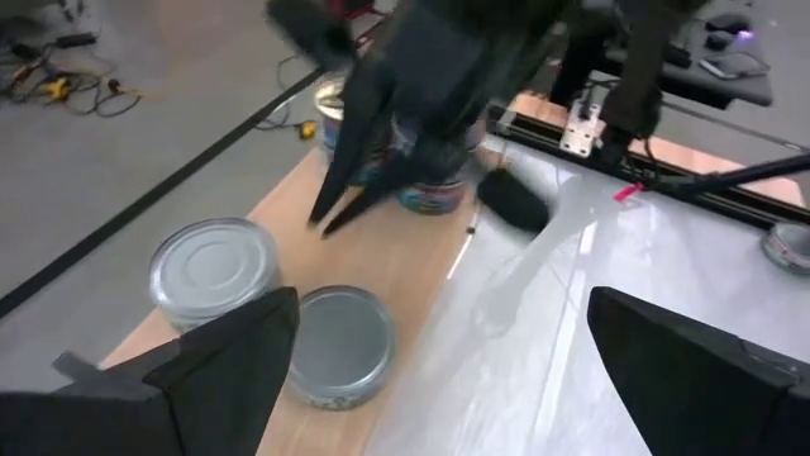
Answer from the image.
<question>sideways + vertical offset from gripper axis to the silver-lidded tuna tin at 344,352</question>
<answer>Left: 5.3 centimetres; down: 11.4 centimetres.</answer>
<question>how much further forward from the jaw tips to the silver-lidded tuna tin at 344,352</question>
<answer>Approximately 13.4 centimetres.</answer>
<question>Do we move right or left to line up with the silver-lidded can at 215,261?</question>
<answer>Left.</answer>
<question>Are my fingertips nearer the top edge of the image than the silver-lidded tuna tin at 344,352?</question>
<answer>Yes.</answer>
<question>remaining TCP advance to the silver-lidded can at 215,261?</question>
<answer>Approximately 16.4 centimetres.</answer>
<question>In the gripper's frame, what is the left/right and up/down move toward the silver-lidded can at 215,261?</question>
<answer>Left: 14.5 centimetres; down: 6.1 centimetres.</answer>
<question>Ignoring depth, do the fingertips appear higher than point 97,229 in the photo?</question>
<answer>No.</answer>
